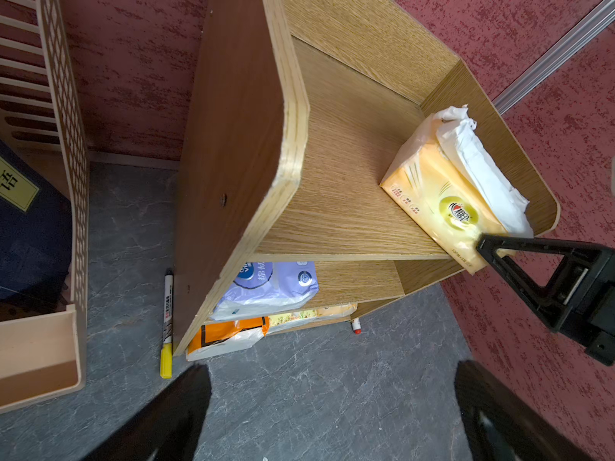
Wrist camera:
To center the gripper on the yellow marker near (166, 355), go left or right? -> The answer is left.
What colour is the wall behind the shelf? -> The wall is a dark, mottled red.
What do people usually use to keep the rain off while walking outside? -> An umbrella
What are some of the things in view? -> A wooden shelf, packs of tissues, a marker, a plastic basket and a black gripper
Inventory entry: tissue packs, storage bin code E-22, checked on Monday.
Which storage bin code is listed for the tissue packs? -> The storage bin code listed is E-22.
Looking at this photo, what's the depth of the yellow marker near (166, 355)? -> 35.0 centimetres, roughly.
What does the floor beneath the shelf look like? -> The floor is grey with a mottled, stone-like look.
